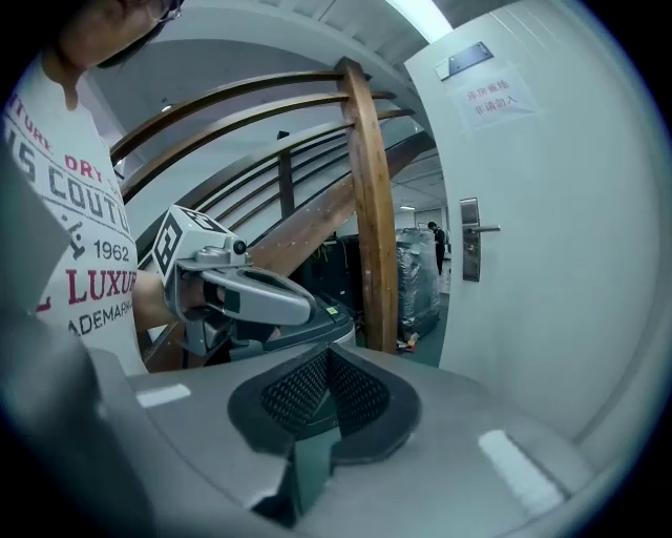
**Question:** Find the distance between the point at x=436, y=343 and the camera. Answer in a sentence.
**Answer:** That's 1.30 m.

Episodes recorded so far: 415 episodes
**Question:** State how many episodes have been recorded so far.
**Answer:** 415 episodes

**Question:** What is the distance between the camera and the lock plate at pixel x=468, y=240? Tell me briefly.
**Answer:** 0.54 m.

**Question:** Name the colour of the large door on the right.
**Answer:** White

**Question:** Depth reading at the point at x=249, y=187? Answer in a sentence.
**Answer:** It's roughly 1.72 m from the lens.

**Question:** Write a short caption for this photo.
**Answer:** Hand-held gripper by a door and wooden staircase

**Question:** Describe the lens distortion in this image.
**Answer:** Strong fisheye curvature with dark corners

